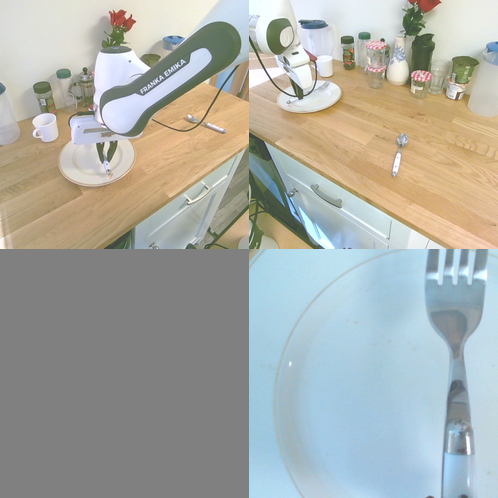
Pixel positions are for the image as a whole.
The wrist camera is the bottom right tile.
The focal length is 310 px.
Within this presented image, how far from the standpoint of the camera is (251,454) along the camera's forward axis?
0.177 m

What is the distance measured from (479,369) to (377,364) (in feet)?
0.189

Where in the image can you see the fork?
(458, 405)

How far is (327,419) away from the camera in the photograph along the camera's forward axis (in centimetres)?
18.4

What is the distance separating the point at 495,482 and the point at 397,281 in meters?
0.125

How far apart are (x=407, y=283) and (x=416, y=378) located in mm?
56

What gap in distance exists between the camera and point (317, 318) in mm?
188

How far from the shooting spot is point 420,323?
0.593ft

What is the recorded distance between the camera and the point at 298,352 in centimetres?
18.8

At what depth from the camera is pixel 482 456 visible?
171 millimetres

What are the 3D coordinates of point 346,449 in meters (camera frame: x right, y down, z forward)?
(-0.016, 0.043, 0.181)

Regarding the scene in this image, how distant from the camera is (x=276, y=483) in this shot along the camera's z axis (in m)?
0.175

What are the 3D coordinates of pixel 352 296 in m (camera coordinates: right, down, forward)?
(-0.013, -0.046, 0.188)

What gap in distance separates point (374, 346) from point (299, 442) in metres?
0.070

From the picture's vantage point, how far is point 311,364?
18.8 cm
